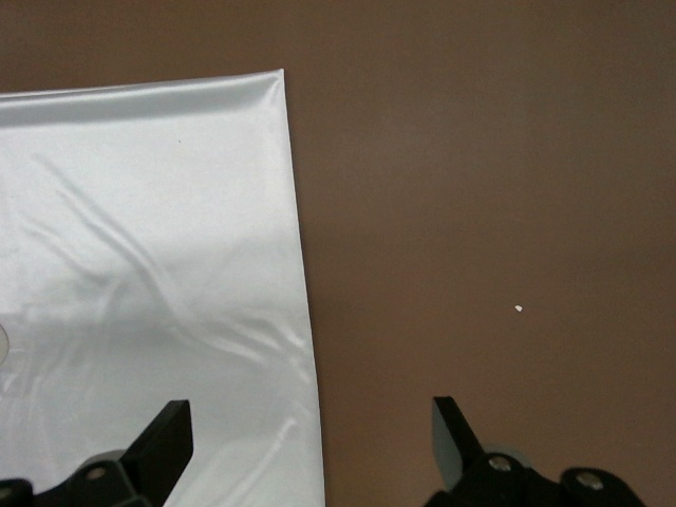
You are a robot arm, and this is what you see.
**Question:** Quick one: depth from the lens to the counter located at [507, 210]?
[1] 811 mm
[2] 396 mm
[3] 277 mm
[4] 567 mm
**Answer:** 4

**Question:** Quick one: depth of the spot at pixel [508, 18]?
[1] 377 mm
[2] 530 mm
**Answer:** 2

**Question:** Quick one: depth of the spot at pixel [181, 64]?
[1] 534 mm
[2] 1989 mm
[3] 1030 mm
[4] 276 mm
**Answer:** 1

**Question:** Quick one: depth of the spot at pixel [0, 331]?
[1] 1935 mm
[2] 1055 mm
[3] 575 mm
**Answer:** 3

